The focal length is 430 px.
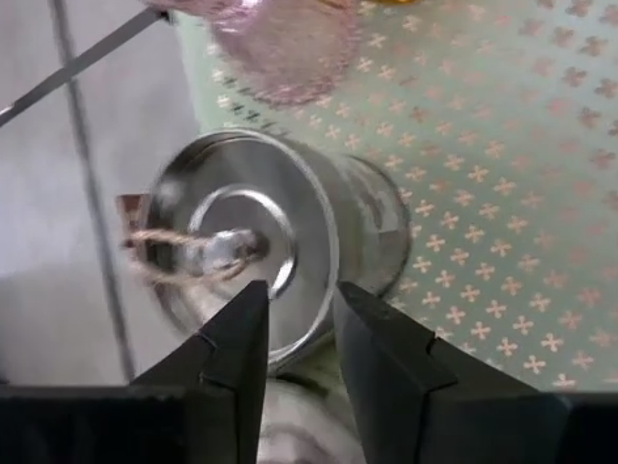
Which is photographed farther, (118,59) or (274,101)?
(118,59)

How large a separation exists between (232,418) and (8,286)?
2552 mm

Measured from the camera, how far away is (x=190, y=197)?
0.466 feet

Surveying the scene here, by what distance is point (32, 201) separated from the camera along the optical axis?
190.3 centimetres

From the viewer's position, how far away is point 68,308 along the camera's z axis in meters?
1.85

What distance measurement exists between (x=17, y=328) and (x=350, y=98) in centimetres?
246.4

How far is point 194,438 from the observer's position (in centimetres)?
4.0

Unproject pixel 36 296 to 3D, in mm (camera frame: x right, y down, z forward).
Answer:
(-1341, 319, 1955)

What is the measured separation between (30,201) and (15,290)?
0.50 meters

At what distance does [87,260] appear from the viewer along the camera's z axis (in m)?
1.76

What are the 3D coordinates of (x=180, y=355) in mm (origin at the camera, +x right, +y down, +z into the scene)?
(-21, 20, 66)

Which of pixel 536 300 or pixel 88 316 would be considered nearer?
pixel 536 300

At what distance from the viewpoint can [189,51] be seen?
0.24 m

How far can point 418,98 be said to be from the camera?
189mm

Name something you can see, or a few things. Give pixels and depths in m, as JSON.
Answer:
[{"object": "silvery jar holder", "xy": [238, 244], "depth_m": 0.127}]

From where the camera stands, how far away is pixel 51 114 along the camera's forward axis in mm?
1789

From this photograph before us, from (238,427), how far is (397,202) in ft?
0.48

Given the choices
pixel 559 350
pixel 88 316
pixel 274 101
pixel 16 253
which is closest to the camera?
pixel 559 350
